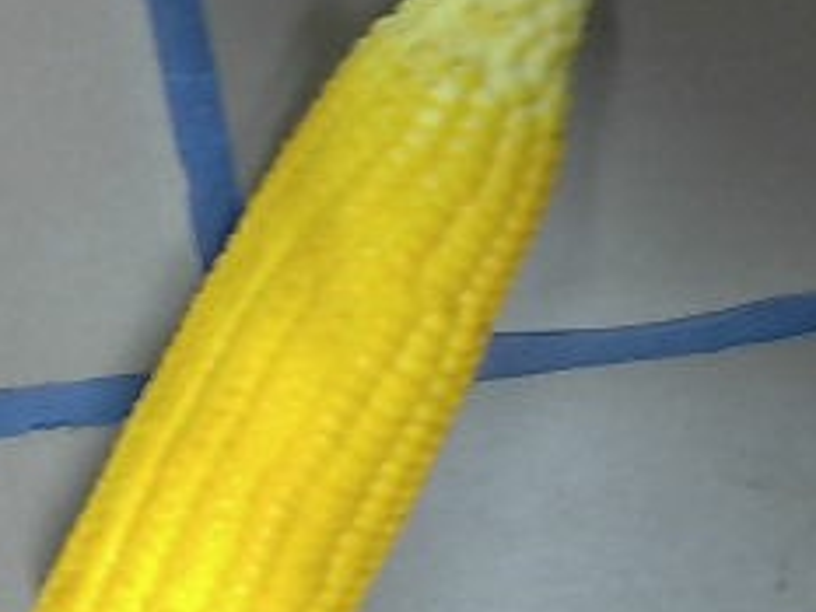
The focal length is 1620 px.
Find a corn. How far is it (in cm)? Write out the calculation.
Pixel: (239, 522)
Opposite edges: (197, 296), (445, 426)
Size in pixels = sqrt((445 - 197)^2 + (426 - 296)^2) = 280 px
Actual size: about 4.8 cm
Distance = focal length * actual size / size in pixels = 1620 * 4.8 / 280 = 27.8 cm
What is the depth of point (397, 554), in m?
0.323
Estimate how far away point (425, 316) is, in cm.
26.5
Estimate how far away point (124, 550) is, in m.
0.276
